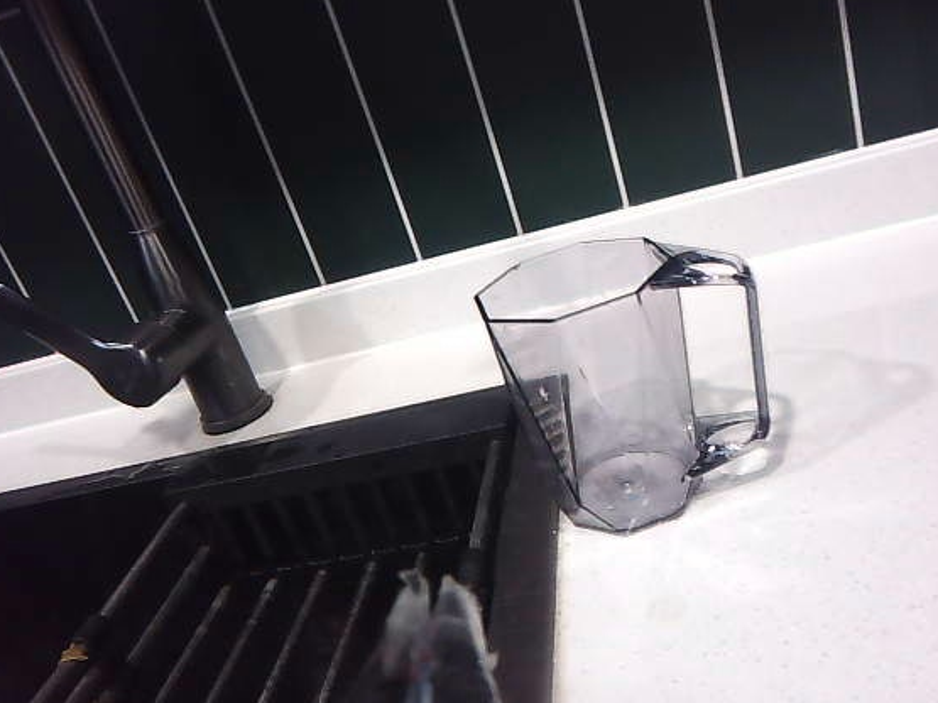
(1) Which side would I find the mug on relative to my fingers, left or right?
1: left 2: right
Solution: 2
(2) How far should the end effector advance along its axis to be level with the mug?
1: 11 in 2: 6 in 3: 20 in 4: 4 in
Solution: 2
